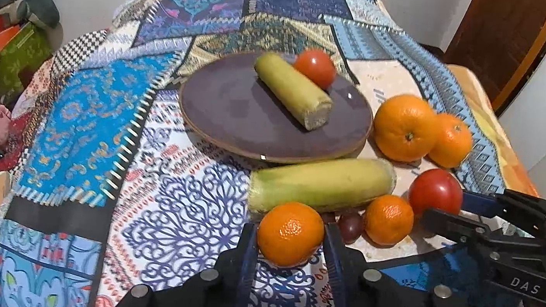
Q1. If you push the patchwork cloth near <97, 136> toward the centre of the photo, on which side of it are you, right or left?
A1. left

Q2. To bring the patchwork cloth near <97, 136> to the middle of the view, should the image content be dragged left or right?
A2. right

